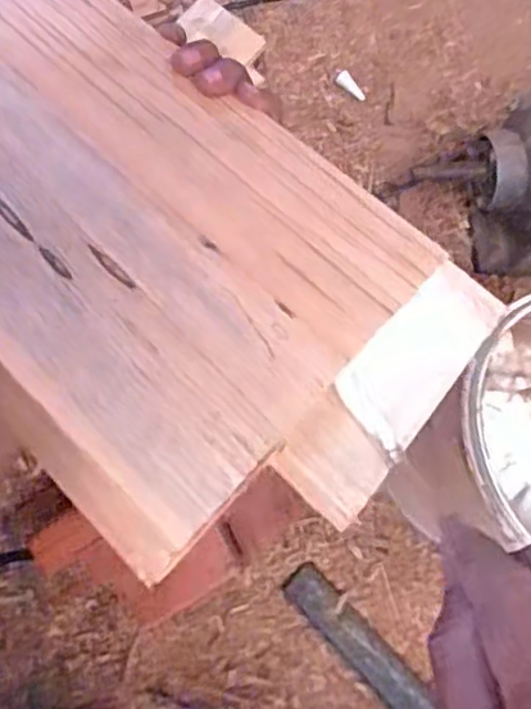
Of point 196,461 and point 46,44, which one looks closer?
point 196,461

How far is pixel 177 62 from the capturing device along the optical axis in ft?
1.181

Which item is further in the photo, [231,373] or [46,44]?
[46,44]

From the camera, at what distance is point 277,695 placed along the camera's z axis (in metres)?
0.614

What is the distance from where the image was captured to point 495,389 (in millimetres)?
610

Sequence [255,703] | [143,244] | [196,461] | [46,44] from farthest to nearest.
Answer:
[255,703] → [46,44] → [143,244] → [196,461]

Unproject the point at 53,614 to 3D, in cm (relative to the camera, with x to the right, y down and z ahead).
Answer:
(-16.6, 19.1, 60.2)

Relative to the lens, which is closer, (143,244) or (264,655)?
(143,244)

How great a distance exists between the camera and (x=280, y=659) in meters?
0.620

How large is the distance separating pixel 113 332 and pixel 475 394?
27.3 cm

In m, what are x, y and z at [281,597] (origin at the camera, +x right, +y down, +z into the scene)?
(0.009, 0.181, 0.625)

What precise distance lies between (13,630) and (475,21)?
732mm

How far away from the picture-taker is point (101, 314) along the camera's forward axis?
0.888ft

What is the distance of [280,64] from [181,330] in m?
0.530

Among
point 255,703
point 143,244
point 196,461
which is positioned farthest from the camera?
point 255,703

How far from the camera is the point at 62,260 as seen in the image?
0.278 metres

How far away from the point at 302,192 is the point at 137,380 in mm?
138

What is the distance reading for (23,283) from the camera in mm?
268

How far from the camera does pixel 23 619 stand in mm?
599

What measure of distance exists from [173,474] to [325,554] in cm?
40.4

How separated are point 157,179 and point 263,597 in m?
0.403

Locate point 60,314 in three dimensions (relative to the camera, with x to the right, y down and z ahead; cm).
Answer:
(-7.6, -1.6, 26.6)

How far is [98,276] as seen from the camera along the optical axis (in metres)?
0.279
